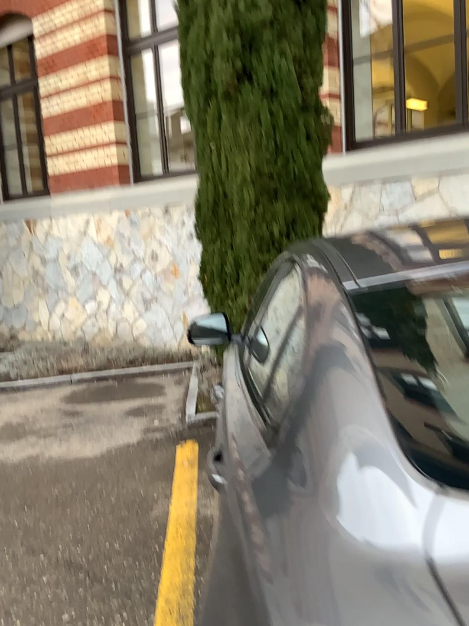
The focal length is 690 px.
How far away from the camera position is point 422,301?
4.10 feet

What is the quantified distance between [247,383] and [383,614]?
105 cm

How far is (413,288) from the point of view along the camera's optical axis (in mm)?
1298

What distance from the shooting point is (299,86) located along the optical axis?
4.86m

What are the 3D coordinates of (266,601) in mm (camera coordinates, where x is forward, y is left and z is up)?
(867, -41, -366)

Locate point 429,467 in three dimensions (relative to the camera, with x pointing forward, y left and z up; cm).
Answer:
(85, -24, -19)

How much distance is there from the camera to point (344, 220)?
181 cm

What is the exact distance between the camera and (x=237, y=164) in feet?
16.4

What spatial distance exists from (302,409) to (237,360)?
84 centimetres

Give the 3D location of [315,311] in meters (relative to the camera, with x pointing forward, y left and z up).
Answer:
(1.46, -0.17, 0.00)

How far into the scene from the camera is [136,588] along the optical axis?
9.31 feet

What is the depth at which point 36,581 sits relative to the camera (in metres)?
2.96

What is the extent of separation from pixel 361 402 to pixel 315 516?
0.61 feet

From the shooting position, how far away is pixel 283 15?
15.9 ft

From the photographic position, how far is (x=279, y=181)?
4941 millimetres

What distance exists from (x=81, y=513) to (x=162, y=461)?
0.79 metres
